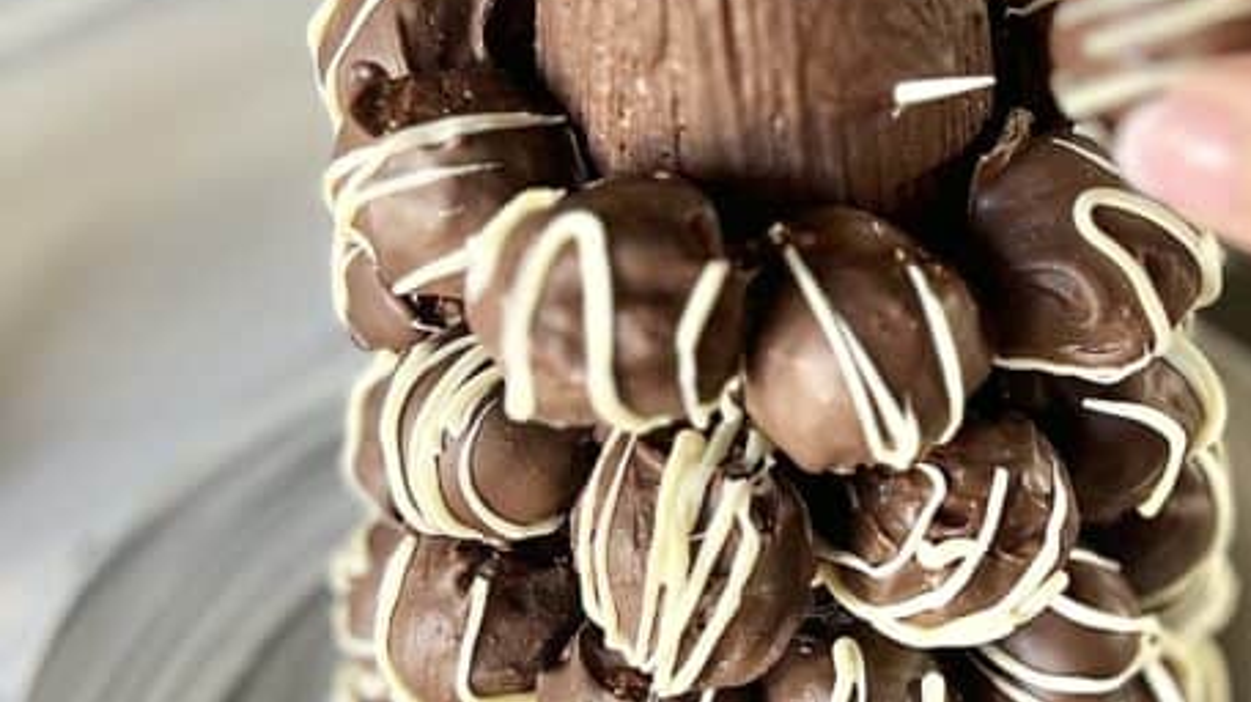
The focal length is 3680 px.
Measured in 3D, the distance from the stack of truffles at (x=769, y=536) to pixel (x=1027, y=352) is 0.037 m.
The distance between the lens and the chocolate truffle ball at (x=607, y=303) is 0.390 m.
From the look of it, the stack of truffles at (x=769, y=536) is 0.414 m from the camera.
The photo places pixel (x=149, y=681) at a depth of 0.515 m.
